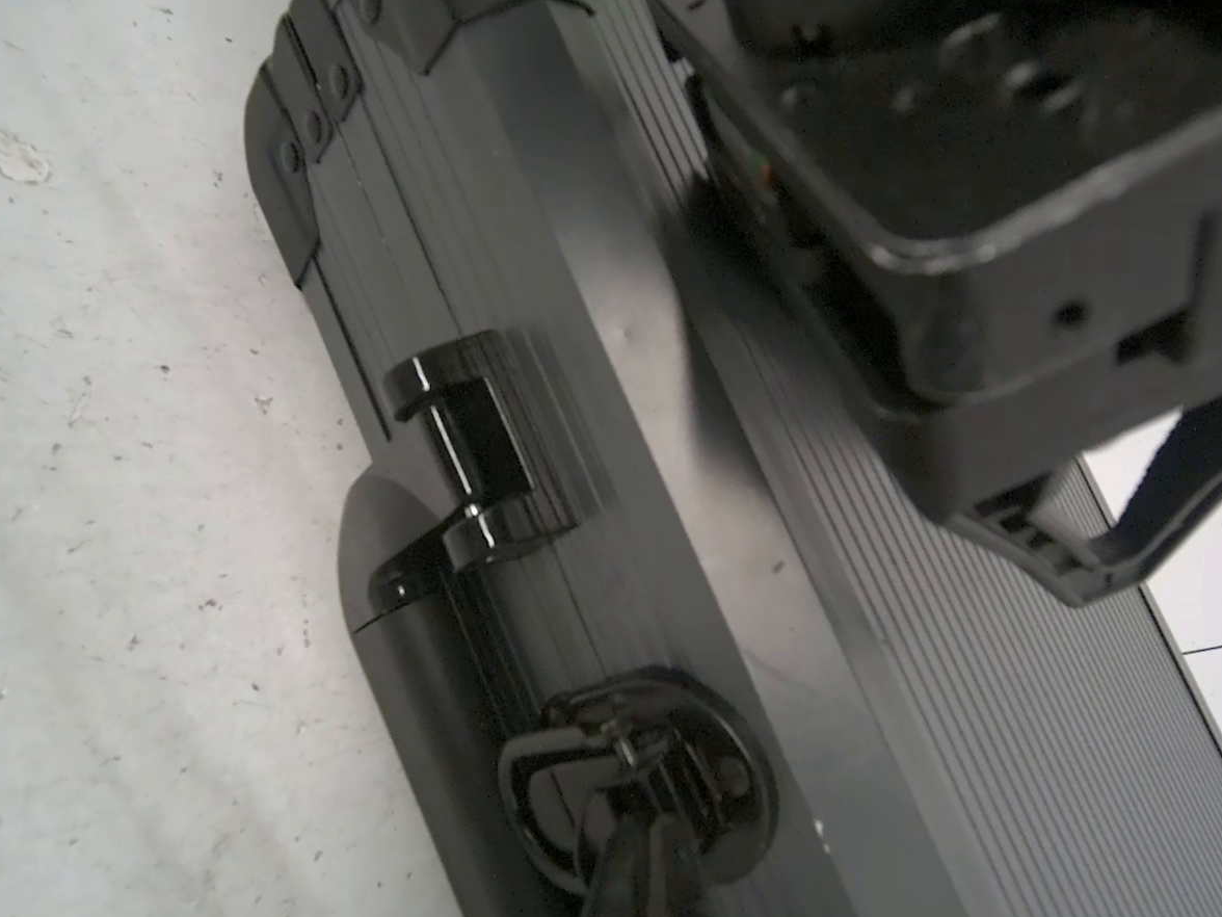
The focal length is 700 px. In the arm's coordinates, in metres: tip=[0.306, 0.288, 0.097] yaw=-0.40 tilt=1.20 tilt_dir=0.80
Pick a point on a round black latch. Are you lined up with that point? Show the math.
Round black latch: at (647, 769)
Going straight down, the gripper lands at: (388, 889)
Offset right in the image ≈ 0.000 m
Offset up in the image ≈ 0.011 m
Image right, in the arm's axes = (cos(yaw), sin(yaw)) = (cos(-0.40), sin(-0.40)) = (0.921, -0.389)
Image up, in the arm's axes = (-sin(yaw), cos(yaw)) = (0.389, 0.921)
Move = offset right × image right + offset up × image up = 0.000 × (0.921, -0.389) + 0.011 × (0.389, 0.921) = (0.004, 0.010) m
Goal = tip + move = (0.306, 0.288) + (0.004, 0.010) = (0.310, 0.298) m
Length of the move = √(0.004² + 0.010²) = 0.011 m
Lined up (within 0.02 m)? 0.011 < 0.02, so yes
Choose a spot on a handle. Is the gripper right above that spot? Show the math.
Handle: at (473, 457)
Going straight down, the gripper lands at: (388, 889)
Offset right in the image ≈ -0.031 m, ignoring height (the point only appears right of the landing spot because of the viewpoint)
Offset up in the image ≈ 0.052 m
Image right, in the arm's axes = (cos(yaw), sin(yaw)) = (cos(-0.40), sin(-0.40)) = (0.921, -0.389)
Image up, in the arm's axes = (-sin(yaw), cos(yaw)) = (0.389, 0.921)
Move = offset right × image right + offset up × image up = -0.031 × (0.921, -0.389) + 0.052 × (0.389, 0.921) = (-0.008, 0.060) m
Goal = tip + move = (0.306, 0.288) + (-0.008, 0.060) = (0.298, 0.348) m
Length of the move = √((-0.008)² + 0.060²) = 0.061 m
Lined up (within 0.02 m)? 0.061 ≥ 0.02, so no
